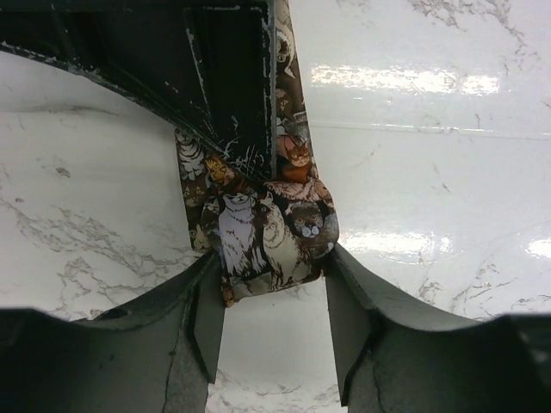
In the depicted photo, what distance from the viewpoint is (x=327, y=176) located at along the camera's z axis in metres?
0.17

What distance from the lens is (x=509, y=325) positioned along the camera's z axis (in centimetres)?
3.5

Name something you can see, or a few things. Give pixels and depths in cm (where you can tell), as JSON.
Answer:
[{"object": "tie", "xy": [268, 233]}, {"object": "marble table", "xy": [430, 172], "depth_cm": 16.7}]

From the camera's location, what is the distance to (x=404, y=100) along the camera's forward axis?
0.16 metres

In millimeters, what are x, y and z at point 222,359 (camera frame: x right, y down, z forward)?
(-32, 83, 185)

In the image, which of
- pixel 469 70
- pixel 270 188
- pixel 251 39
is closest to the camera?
pixel 251 39

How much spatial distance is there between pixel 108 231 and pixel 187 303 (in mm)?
109

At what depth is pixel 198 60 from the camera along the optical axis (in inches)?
4.24

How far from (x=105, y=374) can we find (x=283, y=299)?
133 mm

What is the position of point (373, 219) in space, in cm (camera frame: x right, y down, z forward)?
(4.7, 0.6, 17.1)

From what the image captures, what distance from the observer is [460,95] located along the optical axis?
0.16 metres

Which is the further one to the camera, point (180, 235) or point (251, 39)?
point (180, 235)

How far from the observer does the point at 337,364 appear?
118 millimetres

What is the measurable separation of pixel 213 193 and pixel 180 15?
0.244ft

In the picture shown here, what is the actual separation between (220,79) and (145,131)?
0.213 ft

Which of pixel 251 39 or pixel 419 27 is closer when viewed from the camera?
pixel 251 39

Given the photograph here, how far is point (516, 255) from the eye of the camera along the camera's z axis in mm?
174

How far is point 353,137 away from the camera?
164mm
